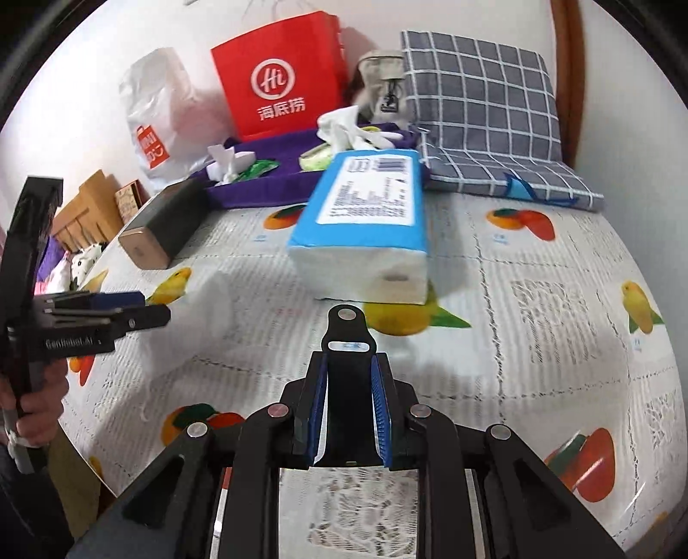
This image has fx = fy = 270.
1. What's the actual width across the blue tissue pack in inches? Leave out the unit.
3.4
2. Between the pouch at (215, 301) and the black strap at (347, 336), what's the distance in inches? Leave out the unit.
5.9
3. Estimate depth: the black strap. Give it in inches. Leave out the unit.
5.3
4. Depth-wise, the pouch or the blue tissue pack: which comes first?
blue tissue pack
